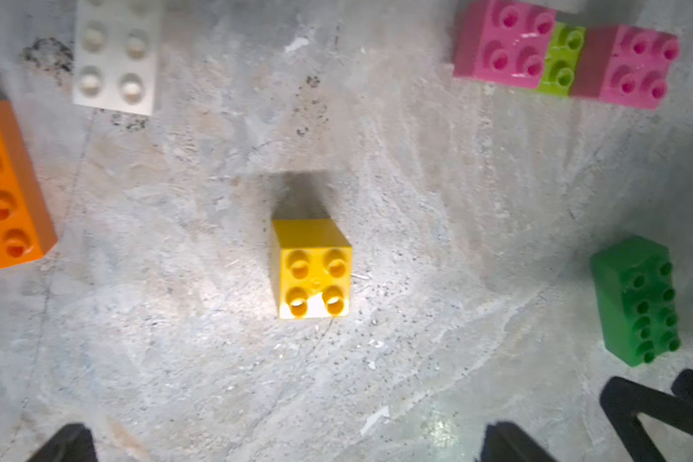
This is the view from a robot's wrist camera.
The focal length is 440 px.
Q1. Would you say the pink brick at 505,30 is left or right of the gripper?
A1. right

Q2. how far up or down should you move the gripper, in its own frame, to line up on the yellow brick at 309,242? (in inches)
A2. down 0.8in

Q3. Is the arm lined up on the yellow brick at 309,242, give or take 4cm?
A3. yes

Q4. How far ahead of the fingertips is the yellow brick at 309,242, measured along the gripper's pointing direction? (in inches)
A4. 4.1in

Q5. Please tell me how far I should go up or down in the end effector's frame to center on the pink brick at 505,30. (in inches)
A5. up 2.4in

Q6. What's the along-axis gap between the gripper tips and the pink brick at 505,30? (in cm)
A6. 13.4cm

